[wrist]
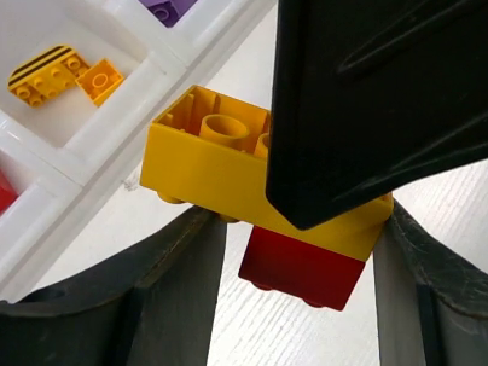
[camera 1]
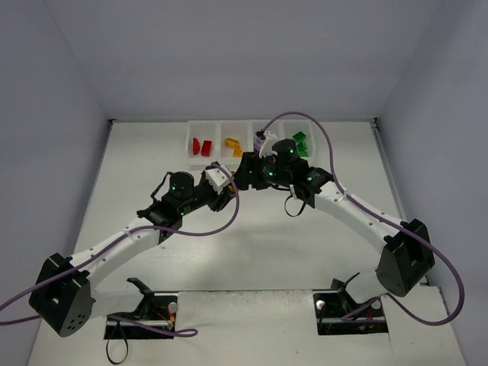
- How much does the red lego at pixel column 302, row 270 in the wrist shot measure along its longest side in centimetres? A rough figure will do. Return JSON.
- {"value_cm": 3}
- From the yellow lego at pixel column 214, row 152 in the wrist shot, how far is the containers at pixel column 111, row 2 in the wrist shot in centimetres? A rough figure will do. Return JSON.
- {"value_cm": 28}
